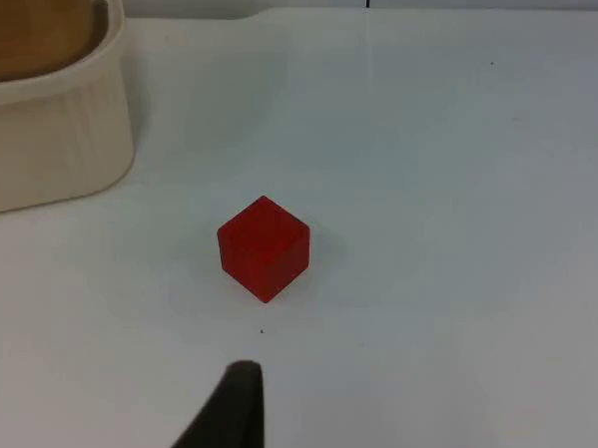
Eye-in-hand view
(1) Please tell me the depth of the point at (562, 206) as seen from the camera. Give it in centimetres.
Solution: 53.4
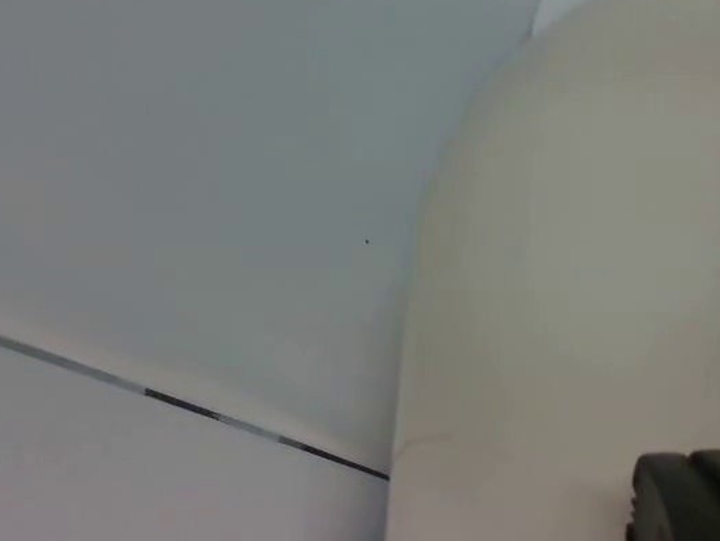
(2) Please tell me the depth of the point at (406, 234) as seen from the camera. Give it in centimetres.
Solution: 47.5
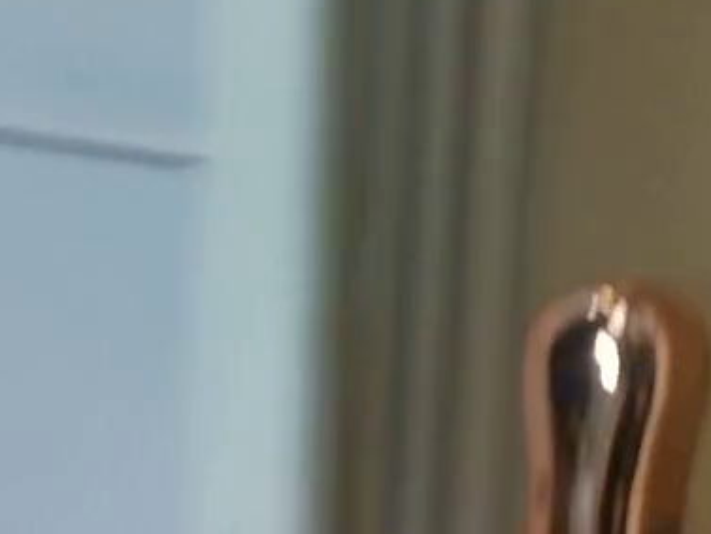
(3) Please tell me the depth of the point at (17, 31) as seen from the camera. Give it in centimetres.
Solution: 35.2
